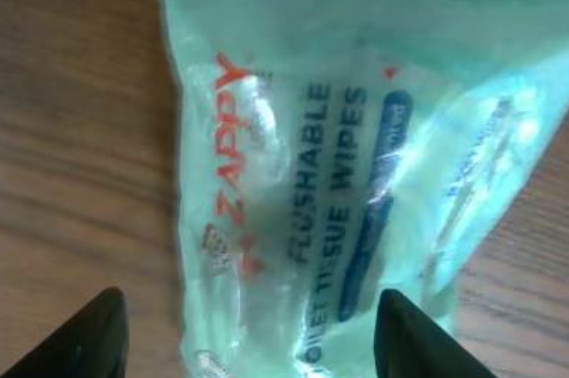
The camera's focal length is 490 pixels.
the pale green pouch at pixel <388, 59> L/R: right
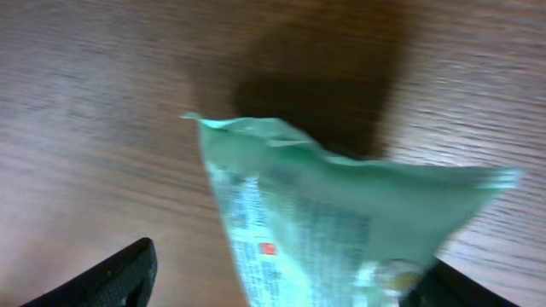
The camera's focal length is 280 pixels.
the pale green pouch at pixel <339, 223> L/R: right
